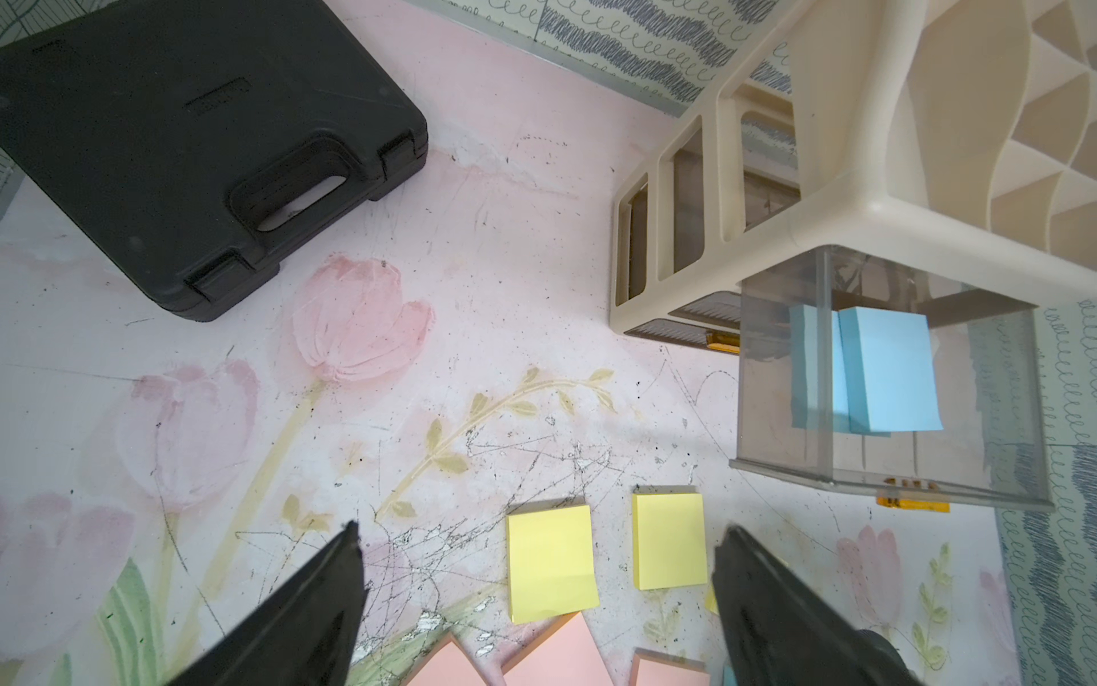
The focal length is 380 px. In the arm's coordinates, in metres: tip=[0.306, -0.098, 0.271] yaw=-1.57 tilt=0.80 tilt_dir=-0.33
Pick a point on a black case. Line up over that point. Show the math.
Black case: pixel (180, 112)
Going straight down, the gripper lands at: (446, 479)
Error right in the image ~ -0.200 m
Error up in the image ~ 0.232 m
Image right, in the arm's axes = (cos(yaw), sin(yaw)) = (cos(-1.57), sin(-1.57)) = (0.001, -1.000)
Image up, in the arm's axes = (-sin(yaw), cos(yaw)) = (1.000, 0.001)
Move = error right * image right + error up * image up = -0.200 * (0.001, -1.000) + 0.232 * (1.000, 0.001) = (0.232, 0.200) m
Goal = tip + move = (0.306, -0.098) + (0.232, 0.200) = (0.538, 0.102) m
Length of the move = sqrt(0.232**2 + 0.200**2) = 0.306 m
Lined up to begin with (within 0.02 m)? 0.306 >= 0.02, so no
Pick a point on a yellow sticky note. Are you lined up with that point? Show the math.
Yellow sticky note: pixel (550, 544)
Going straight down, the gripper lands at: (446, 479)
Error right in the image ~ 0.090 m
Error up in the image ~ -0.052 m
Image right, in the arm's axes = (cos(yaw), sin(yaw)) = (cos(-1.57), sin(-1.57)) = (0.001, -1.000)
Image up, in the arm's axes = (-sin(yaw), cos(yaw)) = (1.000, 0.001)
Move = error right * image right + error up * image up = 0.090 * (0.001, -1.000) + (-0.052) * (1.000, 0.001) = (-0.052, -0.090) m
Goal = tip + move = (0.306, -0.098) + (-0.052, -0.090) = (0.254, -0.188) m
Length of the move = sqrt((-0.052)**2 + (-0.090)**2) = 0.104 m
Lined up (within 0.02 m)? 0.104 >= 0.02, so no
